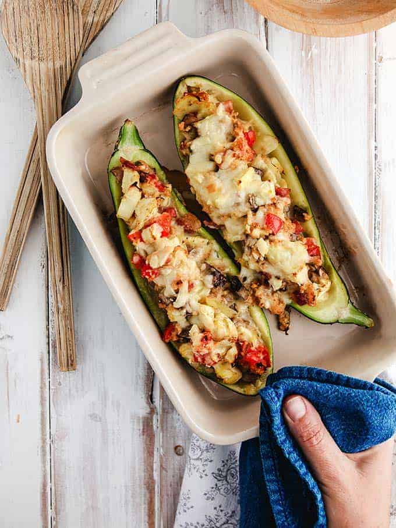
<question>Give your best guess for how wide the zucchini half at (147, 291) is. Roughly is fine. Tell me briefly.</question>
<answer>Best guess: 57 millimetres.</answer>
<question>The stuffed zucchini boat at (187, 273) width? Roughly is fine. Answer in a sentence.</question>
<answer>I'd say 61 millimetres.</answer>
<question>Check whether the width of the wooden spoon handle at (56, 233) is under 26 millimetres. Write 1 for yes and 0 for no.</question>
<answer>1</answer>
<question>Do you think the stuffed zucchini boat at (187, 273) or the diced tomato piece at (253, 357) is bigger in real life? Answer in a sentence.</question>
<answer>That's the stuffed zucchini boat.</answer>
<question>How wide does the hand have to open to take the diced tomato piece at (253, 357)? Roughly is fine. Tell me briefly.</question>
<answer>About 18 millimetres.</answer>
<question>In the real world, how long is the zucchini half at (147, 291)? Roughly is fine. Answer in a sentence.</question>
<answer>It's 192 millimetres long.</answer>
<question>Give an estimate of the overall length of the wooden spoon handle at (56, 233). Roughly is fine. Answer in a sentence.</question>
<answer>I'd guess 212 millimetres.</answer>
